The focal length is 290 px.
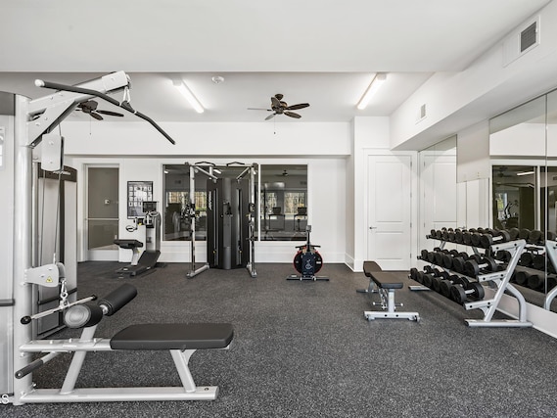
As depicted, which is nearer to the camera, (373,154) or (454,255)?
(454,255)

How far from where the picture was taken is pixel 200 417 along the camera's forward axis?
1.72 m

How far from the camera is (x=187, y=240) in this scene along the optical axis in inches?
272

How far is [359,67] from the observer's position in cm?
305

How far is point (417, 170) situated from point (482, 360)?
3.99 m

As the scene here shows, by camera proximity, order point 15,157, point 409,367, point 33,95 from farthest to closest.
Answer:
1. point 33,95
2. point 409,367
3. point 15,157

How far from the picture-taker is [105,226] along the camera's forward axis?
700 centimetres

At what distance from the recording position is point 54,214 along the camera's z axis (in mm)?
3076

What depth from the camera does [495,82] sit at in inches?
106

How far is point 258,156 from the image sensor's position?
6193 millimetres

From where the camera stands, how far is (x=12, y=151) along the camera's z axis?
1.86 m

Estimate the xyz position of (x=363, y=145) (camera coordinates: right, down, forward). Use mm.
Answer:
(1678, -1250, 5572)

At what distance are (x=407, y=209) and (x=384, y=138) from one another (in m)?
1.46

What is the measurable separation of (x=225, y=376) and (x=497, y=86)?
353 centimetres

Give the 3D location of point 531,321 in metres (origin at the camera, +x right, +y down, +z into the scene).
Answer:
(2.69, 1.20, 2.96)

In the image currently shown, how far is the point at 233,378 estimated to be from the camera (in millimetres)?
2106

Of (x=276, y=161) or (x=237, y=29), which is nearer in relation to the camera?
(x=237, y=29)

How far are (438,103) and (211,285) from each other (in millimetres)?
4294

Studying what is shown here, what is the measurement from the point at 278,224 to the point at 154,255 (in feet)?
9.30

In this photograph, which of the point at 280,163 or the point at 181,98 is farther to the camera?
the point at 280,163

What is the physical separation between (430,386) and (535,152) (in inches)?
108

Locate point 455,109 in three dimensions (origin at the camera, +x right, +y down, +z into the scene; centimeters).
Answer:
(212, -120, 335)

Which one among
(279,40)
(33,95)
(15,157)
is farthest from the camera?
(33,95)
